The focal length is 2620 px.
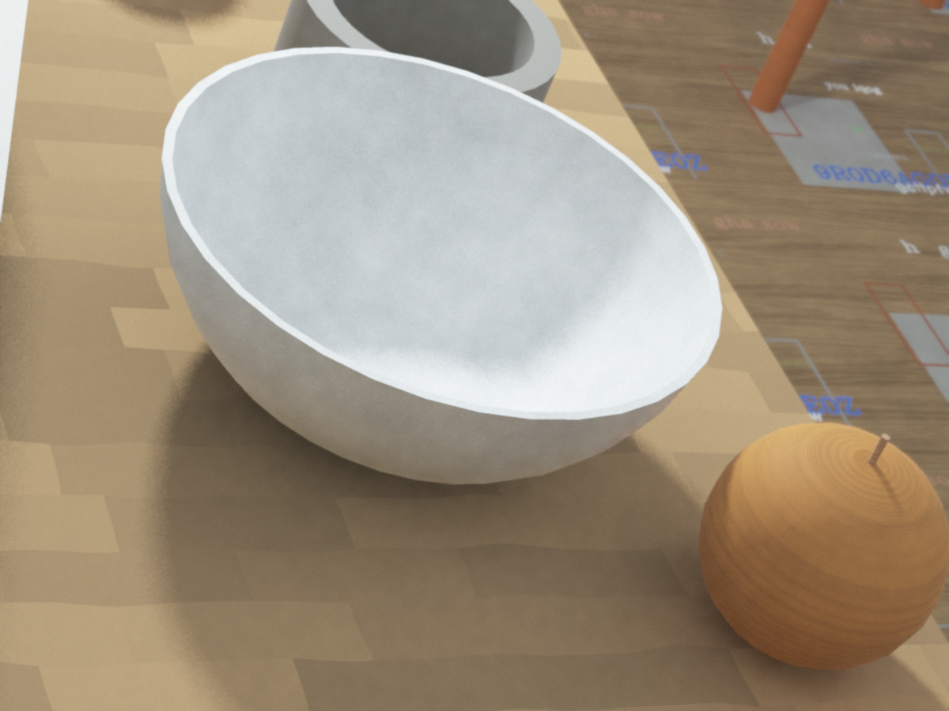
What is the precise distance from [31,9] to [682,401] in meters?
0.269

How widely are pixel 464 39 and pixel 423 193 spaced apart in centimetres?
11.5

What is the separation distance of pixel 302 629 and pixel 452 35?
307mm

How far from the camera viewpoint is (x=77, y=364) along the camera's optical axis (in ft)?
2.566

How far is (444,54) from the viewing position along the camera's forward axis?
96.7cm

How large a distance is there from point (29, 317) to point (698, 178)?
1.541m

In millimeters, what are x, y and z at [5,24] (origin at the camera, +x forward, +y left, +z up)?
(689, 123, 87)

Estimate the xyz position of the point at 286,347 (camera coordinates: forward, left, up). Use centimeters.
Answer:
(72.2, 5.2, 0.2)

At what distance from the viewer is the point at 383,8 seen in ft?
3.139

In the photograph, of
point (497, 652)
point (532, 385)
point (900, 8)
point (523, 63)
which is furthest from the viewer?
point (900, 8)

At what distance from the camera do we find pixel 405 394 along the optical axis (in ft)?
2.351

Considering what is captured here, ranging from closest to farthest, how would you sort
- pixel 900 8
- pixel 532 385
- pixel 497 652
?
pixel 497 652
pixel 532 385
pixel 900 8

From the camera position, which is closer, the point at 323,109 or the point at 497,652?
the point at 497,652

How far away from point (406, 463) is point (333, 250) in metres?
0.127

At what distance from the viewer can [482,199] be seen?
0.866m

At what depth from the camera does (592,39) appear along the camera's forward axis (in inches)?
95.23

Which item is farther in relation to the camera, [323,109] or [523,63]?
[523,63]

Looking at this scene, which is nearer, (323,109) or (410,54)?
(323,109)

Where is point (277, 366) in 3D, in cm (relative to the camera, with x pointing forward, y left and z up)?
(72.9, 5.5, -0.3)

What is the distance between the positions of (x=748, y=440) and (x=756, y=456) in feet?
0.335

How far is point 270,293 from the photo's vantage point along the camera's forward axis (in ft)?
2.725

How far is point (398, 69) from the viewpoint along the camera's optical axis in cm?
85.1

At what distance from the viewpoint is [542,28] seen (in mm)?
934
